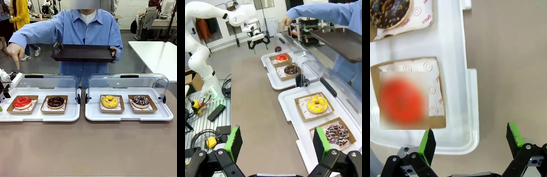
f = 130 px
The depth of the point at (223, 64) is 3.07 metres.
Looking through the camera, the perforated metal bench at (206, 123) is about 0.82 metres away.
In the comparison between the point at (305, 28) and the point at (226, 24), the closer to the camera is the point at (305, 28).
The picture puts the point at (242, 129) at a depth of 0.57 metres.
Between the point at (228, 30) and the point at (281, 149), the greater distance from the camera belongs to the point at (228, 30).
The camera is separated from the point at (205, 55) by 0.85 metres.
